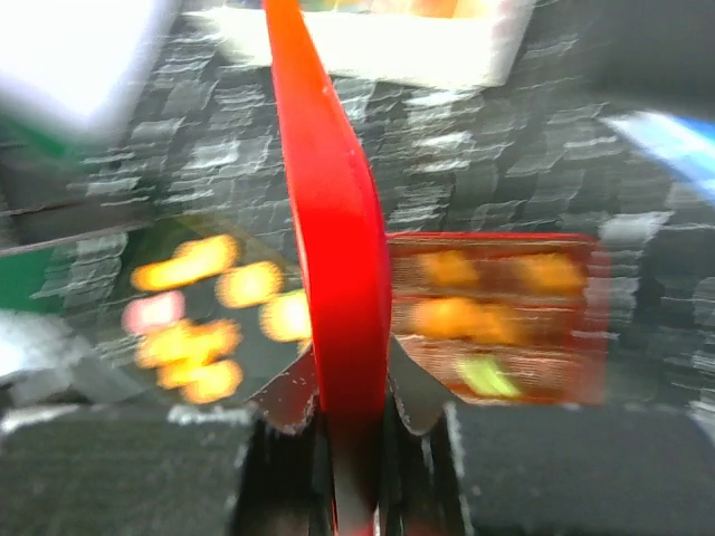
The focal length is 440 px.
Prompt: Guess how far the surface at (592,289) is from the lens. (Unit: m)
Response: Approximately 0.373 metres.

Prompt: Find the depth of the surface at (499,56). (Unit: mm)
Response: 442 millimetres.

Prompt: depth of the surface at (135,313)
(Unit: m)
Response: Estimated at 0.546 metres.

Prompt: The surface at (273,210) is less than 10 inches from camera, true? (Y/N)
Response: N

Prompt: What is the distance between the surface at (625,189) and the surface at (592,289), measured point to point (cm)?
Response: It's about 9.3 centimetres.

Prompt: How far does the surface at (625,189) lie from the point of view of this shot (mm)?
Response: Roughly 377 millimetres.

